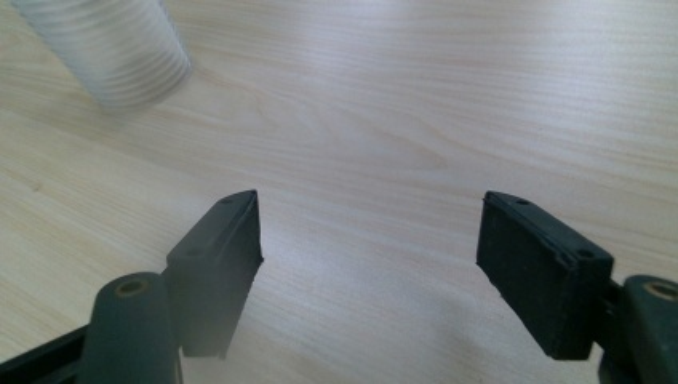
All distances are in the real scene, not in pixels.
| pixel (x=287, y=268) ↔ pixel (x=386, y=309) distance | 44 millimeters |
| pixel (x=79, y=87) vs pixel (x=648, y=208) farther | pixel (x=79, y=87) |
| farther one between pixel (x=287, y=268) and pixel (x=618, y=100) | pixel (x=618, y=100) |
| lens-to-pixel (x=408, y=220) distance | 153 millimeters |
